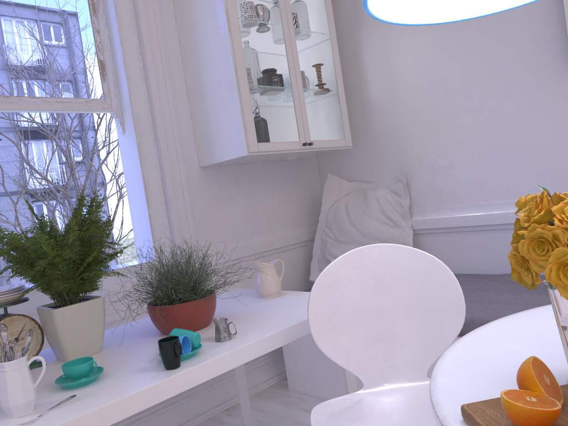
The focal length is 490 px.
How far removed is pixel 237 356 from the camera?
4.53 ft

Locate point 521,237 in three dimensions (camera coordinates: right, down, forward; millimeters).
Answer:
(416, 43, 862)

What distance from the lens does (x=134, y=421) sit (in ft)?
7.23

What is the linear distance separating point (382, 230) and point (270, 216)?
653mm

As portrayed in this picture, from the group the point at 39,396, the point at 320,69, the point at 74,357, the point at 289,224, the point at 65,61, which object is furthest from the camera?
the point at 289,224

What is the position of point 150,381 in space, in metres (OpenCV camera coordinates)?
(-0.33, 0.42, 1.22)

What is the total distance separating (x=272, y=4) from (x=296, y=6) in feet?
0.60

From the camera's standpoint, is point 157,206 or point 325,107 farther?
point 325,107

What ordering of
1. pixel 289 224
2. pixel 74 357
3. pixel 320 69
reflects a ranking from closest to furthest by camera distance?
pixel 74 357 < pixel 320 69 < pixel 289 224

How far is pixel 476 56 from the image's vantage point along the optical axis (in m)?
2.43

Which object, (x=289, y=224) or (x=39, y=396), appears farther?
(x=289, y=224)

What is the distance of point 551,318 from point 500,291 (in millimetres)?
933

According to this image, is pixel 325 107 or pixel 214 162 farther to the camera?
pixel 325 107

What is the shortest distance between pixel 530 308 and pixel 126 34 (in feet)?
7.02

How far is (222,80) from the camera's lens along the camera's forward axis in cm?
235

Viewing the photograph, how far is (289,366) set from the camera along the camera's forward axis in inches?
102

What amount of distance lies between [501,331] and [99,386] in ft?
3.27

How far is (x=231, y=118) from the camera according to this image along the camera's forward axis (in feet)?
7.70

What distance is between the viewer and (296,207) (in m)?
3.06

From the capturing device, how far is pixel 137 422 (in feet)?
7.24

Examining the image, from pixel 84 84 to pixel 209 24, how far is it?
0.66m

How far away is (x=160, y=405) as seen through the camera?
2.30 meters

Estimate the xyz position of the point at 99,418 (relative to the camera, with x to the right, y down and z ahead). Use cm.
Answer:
(-41, 46, 110)
